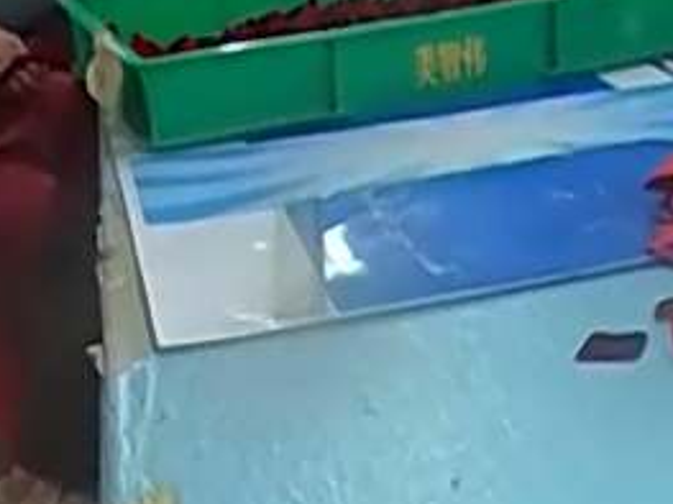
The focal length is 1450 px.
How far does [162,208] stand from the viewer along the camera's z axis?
106.0 cm

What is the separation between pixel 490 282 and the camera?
87.1 centimetres

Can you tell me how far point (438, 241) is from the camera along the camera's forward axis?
93.3 cm

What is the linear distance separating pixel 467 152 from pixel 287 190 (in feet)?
0.460

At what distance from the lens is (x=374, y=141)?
113.1 centimetres

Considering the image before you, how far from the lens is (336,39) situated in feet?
3.832

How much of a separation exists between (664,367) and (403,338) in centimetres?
14.9

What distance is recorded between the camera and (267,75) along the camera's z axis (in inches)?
46.42

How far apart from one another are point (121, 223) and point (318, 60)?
254mm

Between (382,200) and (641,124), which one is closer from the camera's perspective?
(382,200)

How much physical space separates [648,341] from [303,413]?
0.627 feet

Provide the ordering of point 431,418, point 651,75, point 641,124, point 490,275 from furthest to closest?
point 651,75, point 641,124, point 490,275, point 431,418

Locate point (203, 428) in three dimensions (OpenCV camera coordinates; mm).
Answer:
(-67, 90, 742)

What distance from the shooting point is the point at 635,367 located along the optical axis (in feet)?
2.460

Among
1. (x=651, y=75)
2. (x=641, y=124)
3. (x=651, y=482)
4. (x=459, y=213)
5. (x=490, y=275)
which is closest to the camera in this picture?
(x=651, y=482)

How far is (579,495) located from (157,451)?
21.1 cm

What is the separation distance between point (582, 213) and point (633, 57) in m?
0.374

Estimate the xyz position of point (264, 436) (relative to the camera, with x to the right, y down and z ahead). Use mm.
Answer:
(-36, 92, 728)

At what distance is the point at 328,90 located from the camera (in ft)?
3.900

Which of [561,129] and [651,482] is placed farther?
[561,129]

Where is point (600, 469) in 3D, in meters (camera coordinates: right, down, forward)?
(0.122, 0.101, 0.664)

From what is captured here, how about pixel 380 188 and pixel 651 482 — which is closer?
pixel 651 482

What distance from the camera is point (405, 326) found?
2.708 ft
